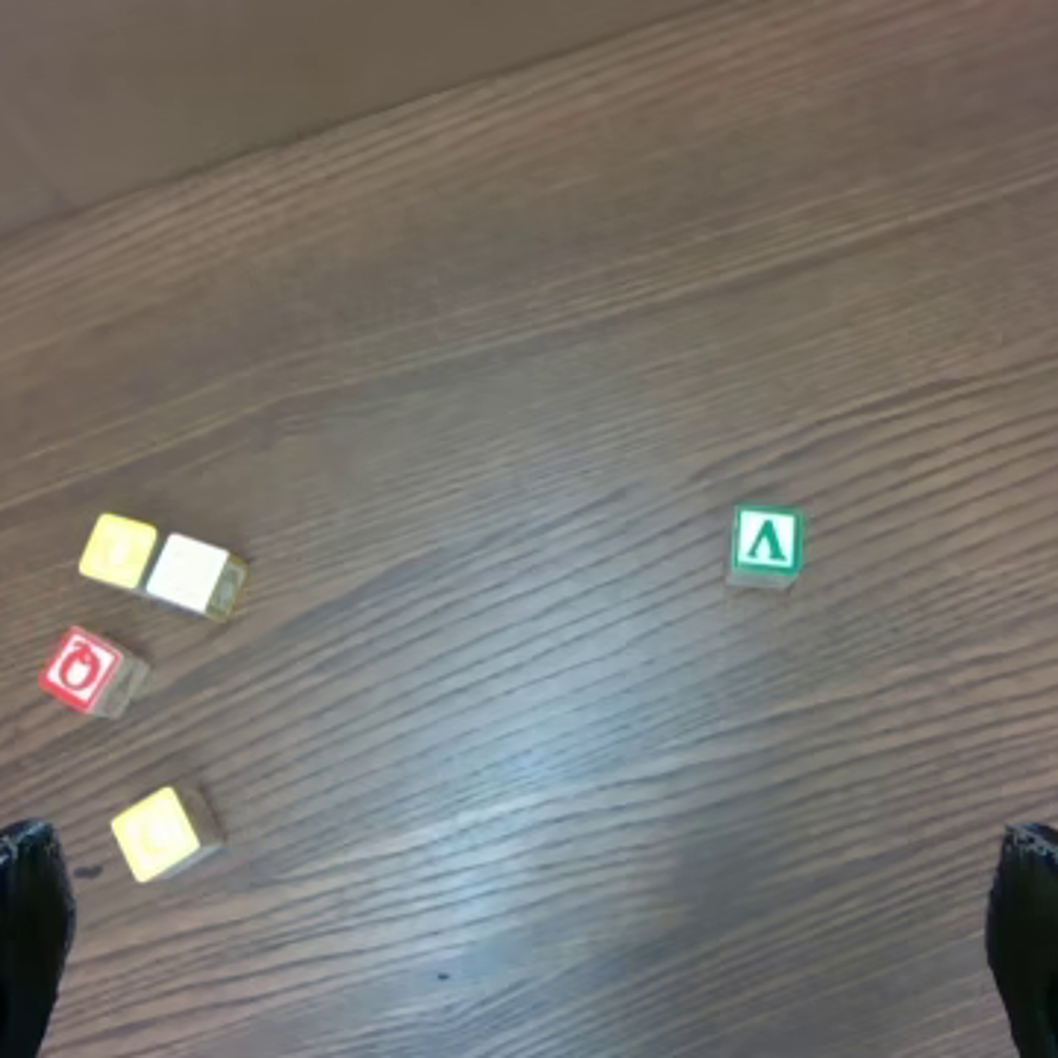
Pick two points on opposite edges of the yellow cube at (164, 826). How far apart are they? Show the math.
True size ≈ 3.1 cm
Edges: (150, 798), (183, 864)
Size in the image = sqrt((183 - 150)^2 + (864 - 798)^2) = 74 px
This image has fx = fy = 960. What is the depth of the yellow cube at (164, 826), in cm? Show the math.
Depth = focal length * true size / size in the image = 960 * 3.1 / 74 = 40.2 cm
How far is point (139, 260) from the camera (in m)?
0.515
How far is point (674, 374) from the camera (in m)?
0.471
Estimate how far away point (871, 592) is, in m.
0.433
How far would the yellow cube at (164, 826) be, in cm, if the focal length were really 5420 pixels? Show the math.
Depth = focal length * true size / size in the image = 5420 * 3.1 / 74 = 227.1 cm
